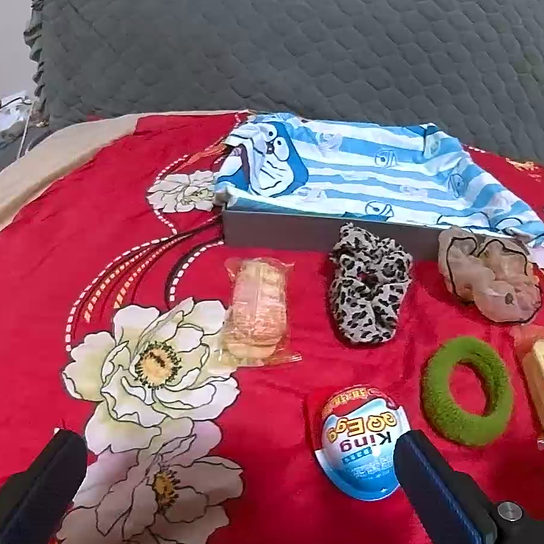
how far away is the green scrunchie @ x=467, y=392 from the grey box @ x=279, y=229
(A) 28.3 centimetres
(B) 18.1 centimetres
B
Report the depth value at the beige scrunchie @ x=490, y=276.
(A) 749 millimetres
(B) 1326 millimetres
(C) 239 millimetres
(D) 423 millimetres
C
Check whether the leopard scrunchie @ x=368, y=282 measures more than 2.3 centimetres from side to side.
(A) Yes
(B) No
A
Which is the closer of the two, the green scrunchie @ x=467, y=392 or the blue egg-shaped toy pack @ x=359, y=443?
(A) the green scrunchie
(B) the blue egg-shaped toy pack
B
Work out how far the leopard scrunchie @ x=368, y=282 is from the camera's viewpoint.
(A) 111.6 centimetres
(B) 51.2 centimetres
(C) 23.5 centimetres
C
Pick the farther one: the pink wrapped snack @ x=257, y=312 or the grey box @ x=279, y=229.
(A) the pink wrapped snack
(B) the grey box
B
